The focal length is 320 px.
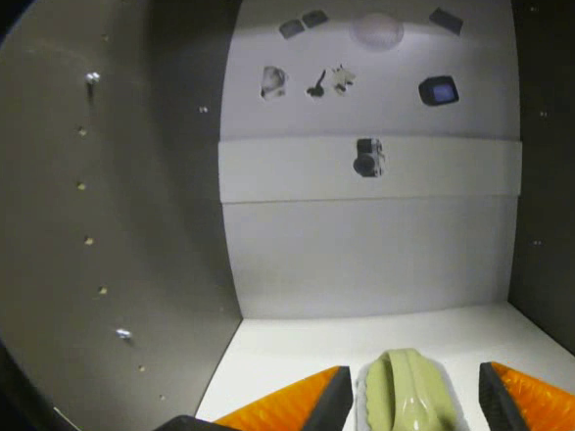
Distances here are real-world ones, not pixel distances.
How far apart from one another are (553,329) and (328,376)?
273 mm

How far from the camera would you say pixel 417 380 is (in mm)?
178

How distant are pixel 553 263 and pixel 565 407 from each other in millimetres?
245

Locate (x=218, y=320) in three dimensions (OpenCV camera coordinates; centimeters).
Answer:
(-8.2, 12.3, 32.0)

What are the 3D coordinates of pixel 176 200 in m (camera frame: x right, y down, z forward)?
(-0.099, -0.014, 0.265)

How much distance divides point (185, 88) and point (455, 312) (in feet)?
1.36

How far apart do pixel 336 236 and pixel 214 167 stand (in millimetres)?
164

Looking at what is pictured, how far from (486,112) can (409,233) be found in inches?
7.42

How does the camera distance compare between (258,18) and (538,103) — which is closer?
(538,103)

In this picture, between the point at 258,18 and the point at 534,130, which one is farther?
the point at 258,18

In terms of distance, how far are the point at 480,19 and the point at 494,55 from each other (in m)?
0.06

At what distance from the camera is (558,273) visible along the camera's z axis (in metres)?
0.22

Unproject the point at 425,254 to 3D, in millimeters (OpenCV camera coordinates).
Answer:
(157, 52, 333)

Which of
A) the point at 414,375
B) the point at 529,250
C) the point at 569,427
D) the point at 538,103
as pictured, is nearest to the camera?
the point at 569,427

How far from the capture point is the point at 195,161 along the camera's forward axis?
11.82 inches

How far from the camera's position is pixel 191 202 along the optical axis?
0.29 m

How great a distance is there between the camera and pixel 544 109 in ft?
0.75

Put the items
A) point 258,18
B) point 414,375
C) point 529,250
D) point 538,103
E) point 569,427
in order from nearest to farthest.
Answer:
point 569,427 < point 414,375 < point 538,103 < point 529,250 < point 258,18

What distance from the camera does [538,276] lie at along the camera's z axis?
258 millimetres

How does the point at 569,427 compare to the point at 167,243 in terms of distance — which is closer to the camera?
the point at 569,427

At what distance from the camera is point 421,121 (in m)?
0.31

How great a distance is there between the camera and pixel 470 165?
30.1 centimetres

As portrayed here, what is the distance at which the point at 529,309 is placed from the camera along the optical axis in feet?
0.90
